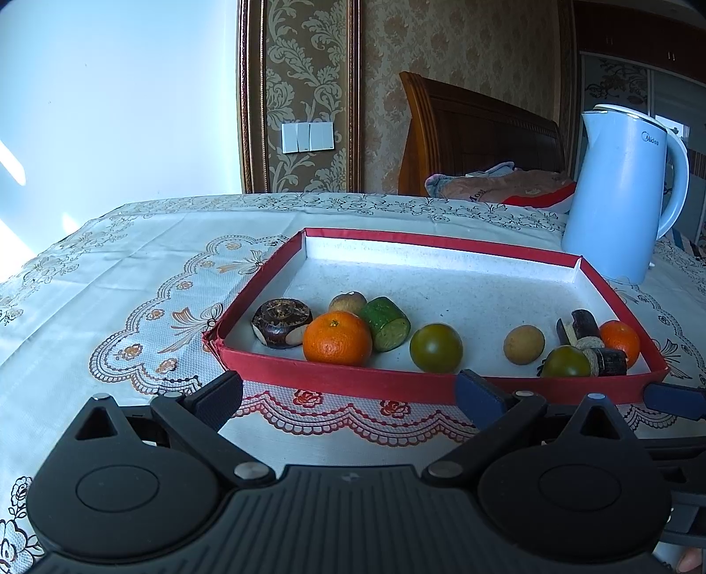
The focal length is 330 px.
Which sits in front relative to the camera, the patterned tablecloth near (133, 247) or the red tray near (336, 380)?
The red tray.
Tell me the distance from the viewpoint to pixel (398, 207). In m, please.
Around 0.548 m.
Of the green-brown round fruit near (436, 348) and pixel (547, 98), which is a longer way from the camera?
Pixel (547, 98).
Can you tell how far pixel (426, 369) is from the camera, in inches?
Around 7.8 in.
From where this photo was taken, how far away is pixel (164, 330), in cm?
Around 24.5 cm.
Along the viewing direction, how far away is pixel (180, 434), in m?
Around 0.067 m.
